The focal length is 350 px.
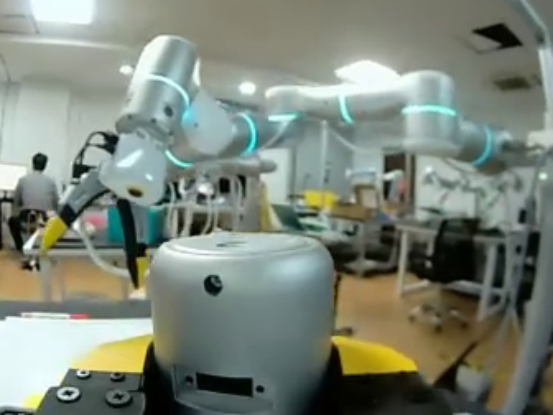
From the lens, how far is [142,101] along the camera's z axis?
449 millimetres

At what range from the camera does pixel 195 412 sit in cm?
7.4

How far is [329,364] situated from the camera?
0.090 metres

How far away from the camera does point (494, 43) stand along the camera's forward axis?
2.737 metres

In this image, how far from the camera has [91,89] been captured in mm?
4323

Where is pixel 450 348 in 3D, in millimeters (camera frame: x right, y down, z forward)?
(1233, 996, 2103)

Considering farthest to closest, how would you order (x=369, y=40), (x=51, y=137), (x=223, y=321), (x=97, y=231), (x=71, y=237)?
(x=51, y=137)
(x=369, y=40)
(x=97, y=231)
(x=71, y=237)
(x=223, y=321)

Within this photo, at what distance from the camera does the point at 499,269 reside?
9.083 ft

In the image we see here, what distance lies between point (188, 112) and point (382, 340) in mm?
2287

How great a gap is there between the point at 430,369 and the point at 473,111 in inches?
165.68

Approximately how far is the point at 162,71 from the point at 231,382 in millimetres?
498

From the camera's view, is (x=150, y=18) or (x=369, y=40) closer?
(x=150, y=18)

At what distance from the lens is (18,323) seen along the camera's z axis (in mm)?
489

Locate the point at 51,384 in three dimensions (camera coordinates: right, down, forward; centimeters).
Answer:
(-29.1, 24.2, 34.9)

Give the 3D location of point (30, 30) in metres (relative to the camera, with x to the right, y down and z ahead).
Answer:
(-2.632, -1.899, 2.709)

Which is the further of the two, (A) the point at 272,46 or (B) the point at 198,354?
(A) the point at 272,46

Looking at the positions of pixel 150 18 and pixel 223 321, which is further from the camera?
pixel 150 18

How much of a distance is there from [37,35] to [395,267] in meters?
5.341

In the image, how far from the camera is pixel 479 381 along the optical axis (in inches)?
43.42

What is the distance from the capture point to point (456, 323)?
100.26 inches

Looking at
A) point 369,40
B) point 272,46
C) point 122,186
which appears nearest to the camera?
point 122,186

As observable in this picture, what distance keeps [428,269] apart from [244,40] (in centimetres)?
293.3

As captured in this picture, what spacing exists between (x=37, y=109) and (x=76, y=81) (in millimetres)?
718
